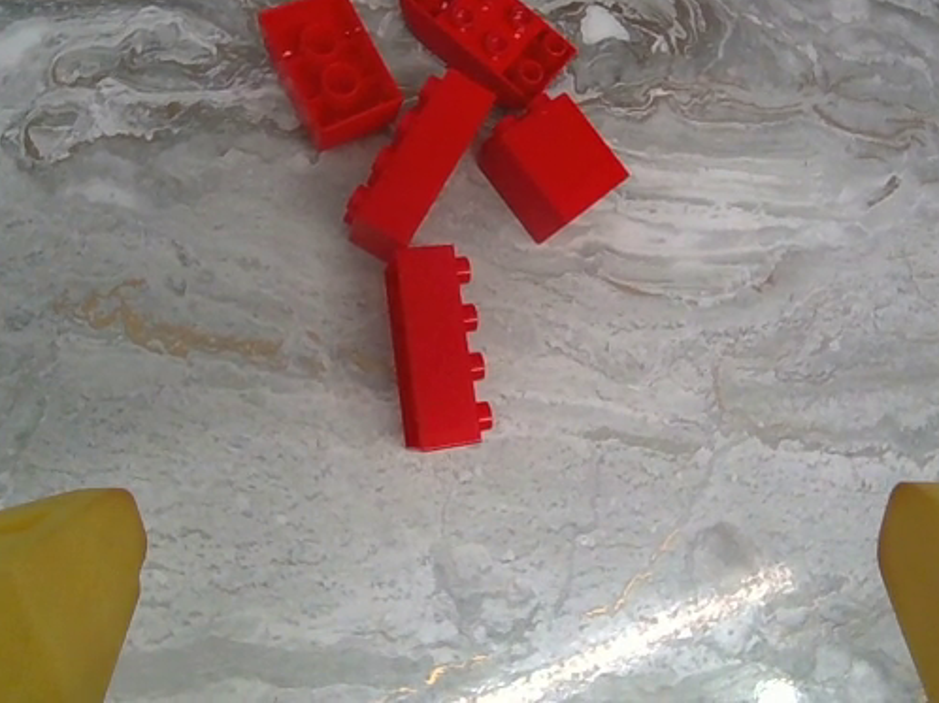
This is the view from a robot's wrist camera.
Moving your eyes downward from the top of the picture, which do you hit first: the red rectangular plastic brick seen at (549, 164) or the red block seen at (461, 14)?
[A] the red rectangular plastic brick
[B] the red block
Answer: [B]
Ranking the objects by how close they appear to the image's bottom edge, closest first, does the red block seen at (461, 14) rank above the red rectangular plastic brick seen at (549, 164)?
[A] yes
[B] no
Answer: [B]
